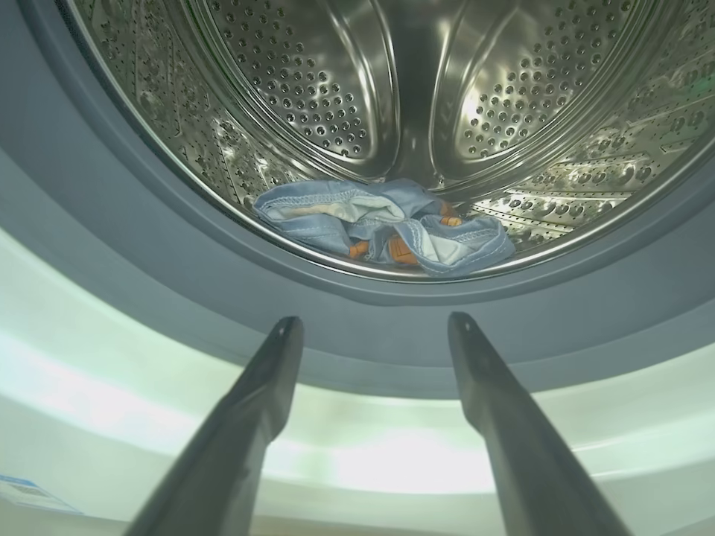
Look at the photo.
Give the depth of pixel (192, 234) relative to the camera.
6.4 inches

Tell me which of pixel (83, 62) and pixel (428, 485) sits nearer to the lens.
Pixel (83, 62)

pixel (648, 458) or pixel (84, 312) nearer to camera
Pixel (84, 312)

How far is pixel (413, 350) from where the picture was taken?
6.7 inches

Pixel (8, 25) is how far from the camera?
4.1 inches

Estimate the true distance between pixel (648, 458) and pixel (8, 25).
12.4 inches

